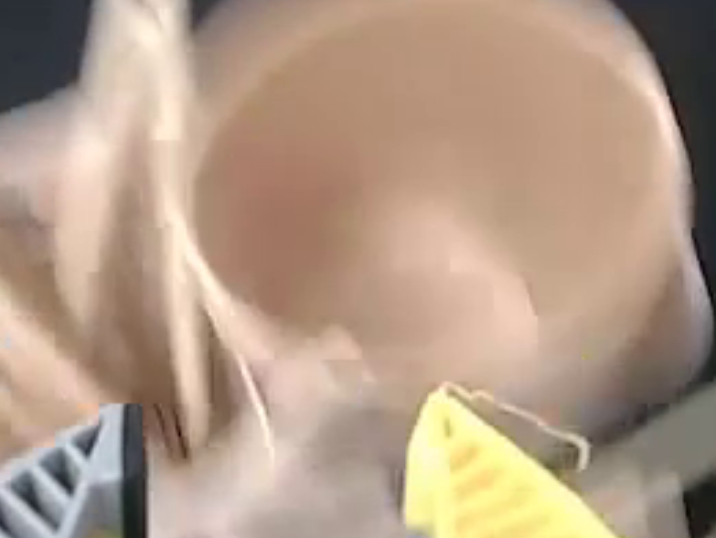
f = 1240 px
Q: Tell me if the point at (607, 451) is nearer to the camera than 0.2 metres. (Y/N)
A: N
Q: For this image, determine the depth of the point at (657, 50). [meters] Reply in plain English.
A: About 0.410 metres from the camera.
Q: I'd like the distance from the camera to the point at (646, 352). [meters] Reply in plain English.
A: It's 0.372 metres away.
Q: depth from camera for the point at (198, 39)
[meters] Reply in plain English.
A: It's 0.402 metres away.
